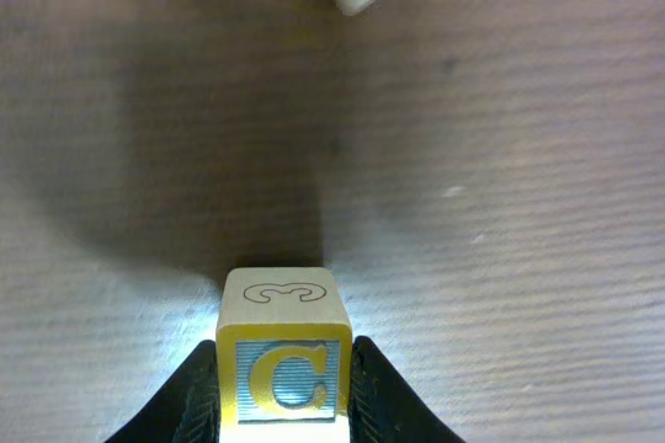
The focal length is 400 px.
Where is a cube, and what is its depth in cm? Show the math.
Pixel: (282, 331)
Opposite edges: (218, 355), (350, 355)
Size in the image = 350 - 218 = 132 px
Physical size ~ 2.8 cm
Depth = focal length * physical size / size in the image = 400 * 2.8 / 132 = 8.5 cm
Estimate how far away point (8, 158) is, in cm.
10.5
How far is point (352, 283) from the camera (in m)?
0.12
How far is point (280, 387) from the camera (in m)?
0.08
